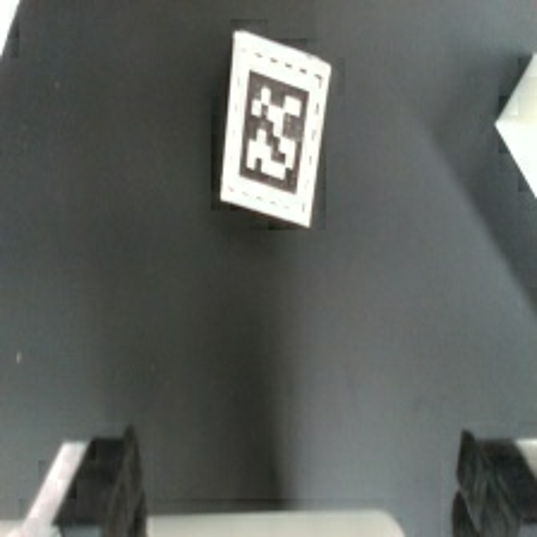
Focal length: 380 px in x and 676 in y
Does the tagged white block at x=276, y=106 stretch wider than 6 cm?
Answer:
Nope.
